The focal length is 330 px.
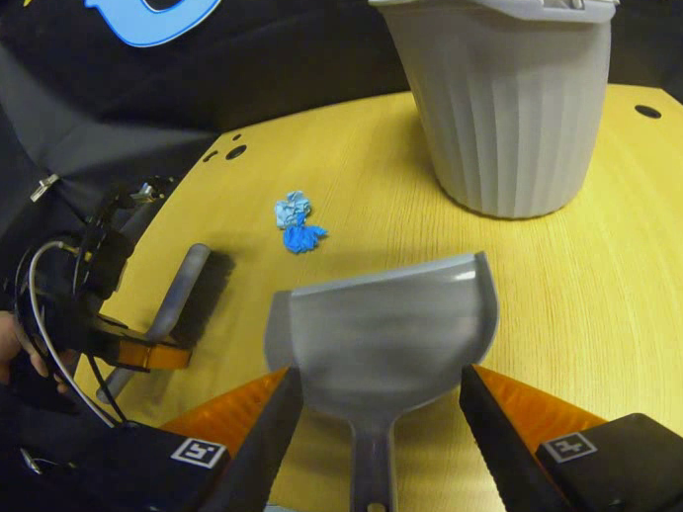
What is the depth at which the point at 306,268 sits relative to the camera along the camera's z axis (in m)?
0.331

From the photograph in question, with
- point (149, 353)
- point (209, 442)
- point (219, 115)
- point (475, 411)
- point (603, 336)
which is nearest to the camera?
point (209, 442)

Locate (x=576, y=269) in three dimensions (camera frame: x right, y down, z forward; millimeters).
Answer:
(201, 17, 218)

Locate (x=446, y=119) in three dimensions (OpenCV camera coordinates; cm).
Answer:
(8.0, -12.1, 21.6)

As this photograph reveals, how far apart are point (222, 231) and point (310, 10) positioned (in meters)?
0.423

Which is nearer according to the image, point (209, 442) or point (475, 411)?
point (209, 442)

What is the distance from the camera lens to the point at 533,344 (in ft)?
0.659

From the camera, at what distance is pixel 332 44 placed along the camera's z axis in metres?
0.420

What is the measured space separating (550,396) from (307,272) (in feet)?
0.865

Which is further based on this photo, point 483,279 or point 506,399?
point 483,279

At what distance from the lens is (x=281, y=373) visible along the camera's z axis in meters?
0.151

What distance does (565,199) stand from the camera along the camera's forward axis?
238 millimetres

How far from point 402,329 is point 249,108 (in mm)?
593

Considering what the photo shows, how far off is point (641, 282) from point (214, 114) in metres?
0.793

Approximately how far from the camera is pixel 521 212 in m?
0.256

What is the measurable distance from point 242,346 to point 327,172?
0.283 meters

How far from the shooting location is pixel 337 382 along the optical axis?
0.768ft

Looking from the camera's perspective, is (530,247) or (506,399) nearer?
(506,399)

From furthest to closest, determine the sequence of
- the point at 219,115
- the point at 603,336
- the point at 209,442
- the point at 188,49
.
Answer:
the point at 219,115 > the point at 188,49 > the point at 603,336 > the point at 209,442

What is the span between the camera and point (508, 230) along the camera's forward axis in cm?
27.1

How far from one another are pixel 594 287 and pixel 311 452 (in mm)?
280

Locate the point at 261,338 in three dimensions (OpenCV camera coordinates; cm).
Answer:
(-8.0, 9.2, 29.5)

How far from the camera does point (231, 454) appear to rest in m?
0.077
